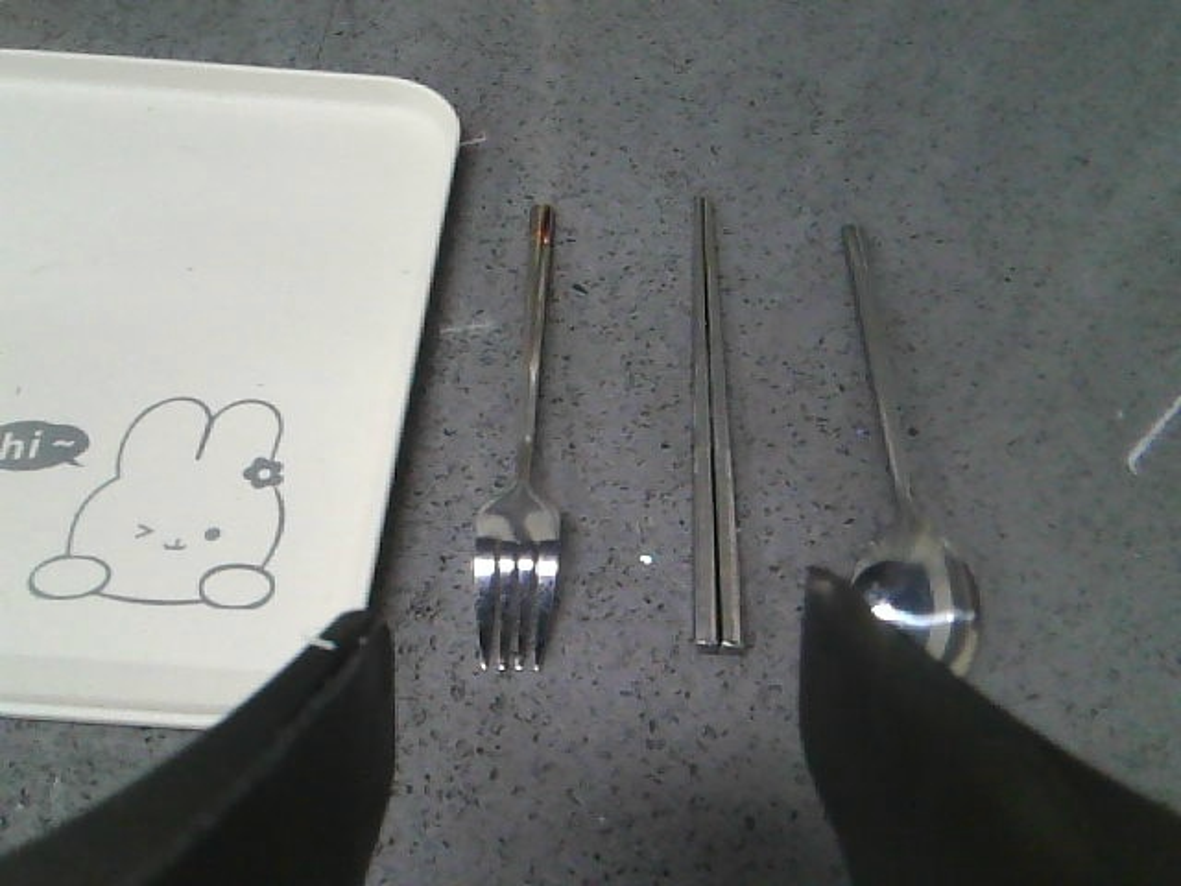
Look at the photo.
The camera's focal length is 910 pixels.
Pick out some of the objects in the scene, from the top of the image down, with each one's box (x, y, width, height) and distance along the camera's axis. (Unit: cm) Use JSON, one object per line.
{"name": "white plastic tray", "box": [0, 52, 459, 675], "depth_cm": 32.2}
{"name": "silver metal chopstick", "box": [694, 198, 52, 454], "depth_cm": 26.6}
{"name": "silver metal fork", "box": [472, 205, 87, 465], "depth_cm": 26.0}
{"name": "silver metal spoon", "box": [841, 225, 139, 451], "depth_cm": 26.8}

